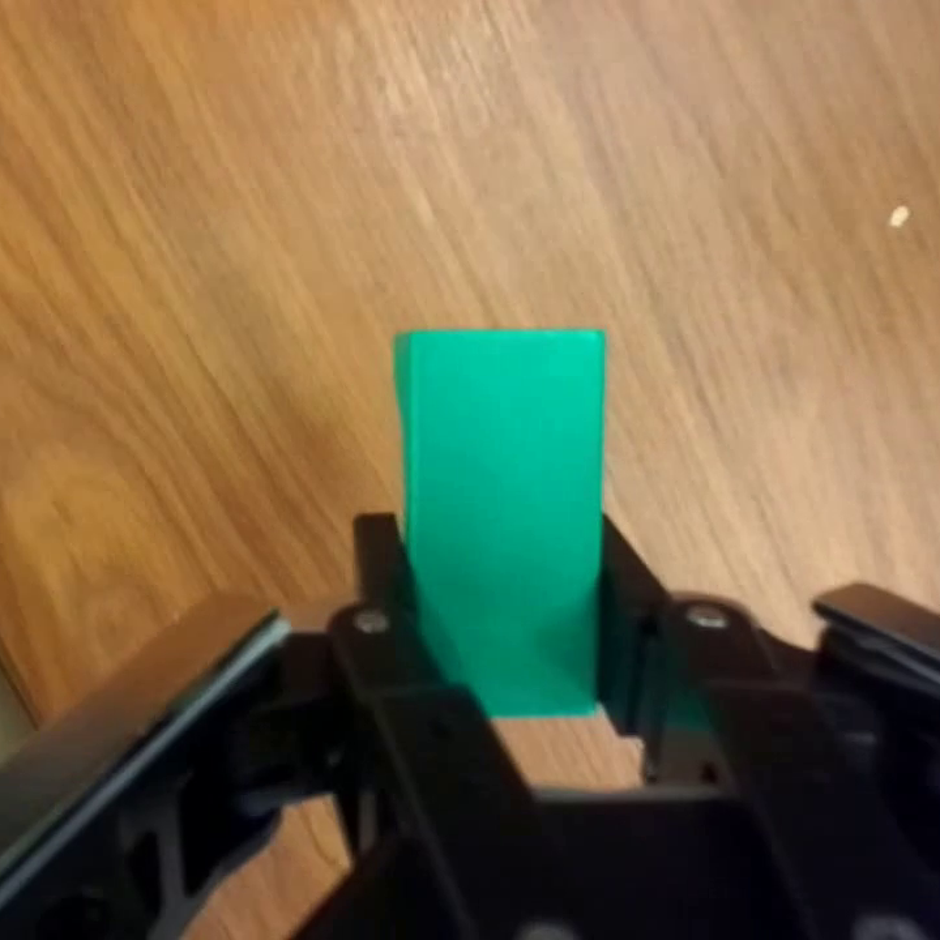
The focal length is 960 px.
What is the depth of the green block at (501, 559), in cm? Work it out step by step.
Real size ≈ 6.0 cm
Endpoints: (500, 332), (503, 716)
Apparent size = √((503 - 500)² + (716 - 332)²) = 384 px
Depth = focal length × real size / apparent size = 960 × 6.0 / 384 = 15.0 cm
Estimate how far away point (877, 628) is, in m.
0.122
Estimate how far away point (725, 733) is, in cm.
9.7
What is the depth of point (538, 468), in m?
0.148
